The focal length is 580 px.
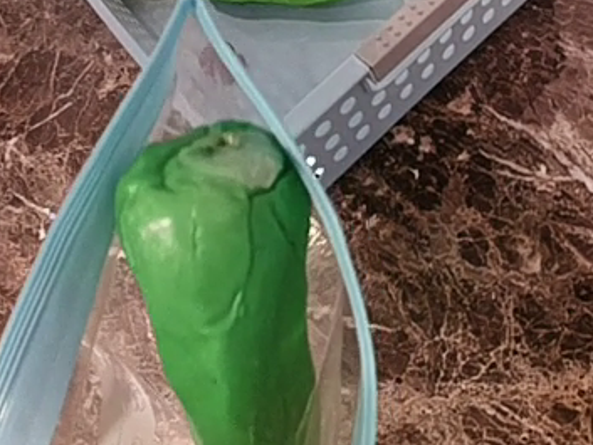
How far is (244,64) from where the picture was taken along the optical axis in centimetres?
33.3

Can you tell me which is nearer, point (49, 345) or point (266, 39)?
point (49, 345)

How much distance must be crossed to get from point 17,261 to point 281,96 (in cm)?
21.0

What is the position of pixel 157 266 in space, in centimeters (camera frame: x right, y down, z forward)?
(-2.0, 0.6, 8.1)

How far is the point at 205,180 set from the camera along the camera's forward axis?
82mm

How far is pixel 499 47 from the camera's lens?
28.2 cm

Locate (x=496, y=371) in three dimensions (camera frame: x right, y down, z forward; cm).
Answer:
(8.8, 6.8, 24.0)

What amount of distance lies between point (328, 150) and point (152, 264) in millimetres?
185

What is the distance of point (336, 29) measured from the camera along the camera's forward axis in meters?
0.318

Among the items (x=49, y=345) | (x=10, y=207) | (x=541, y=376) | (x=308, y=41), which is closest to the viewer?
(x=49, y=345)

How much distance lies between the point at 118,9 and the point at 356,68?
190 mm

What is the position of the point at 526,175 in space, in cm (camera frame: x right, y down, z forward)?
(11.0, -2.2, 25.9)

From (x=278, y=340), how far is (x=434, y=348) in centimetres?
17.6

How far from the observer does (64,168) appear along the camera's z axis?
368 millimetres

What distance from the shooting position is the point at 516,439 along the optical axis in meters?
0.228

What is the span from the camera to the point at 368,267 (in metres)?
0.275

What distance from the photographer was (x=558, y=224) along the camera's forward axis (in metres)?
0.247

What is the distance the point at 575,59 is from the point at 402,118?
0.097 metres

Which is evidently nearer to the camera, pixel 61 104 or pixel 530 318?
pixel 530 318

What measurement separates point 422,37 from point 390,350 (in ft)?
0.459

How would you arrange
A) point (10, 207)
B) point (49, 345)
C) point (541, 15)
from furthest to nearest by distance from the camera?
1. point (10, 207)
2. point (541, 15)
3. point (49, 345)

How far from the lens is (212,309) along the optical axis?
0.273 feet

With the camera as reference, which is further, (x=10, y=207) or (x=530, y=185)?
(x=10, y=207)
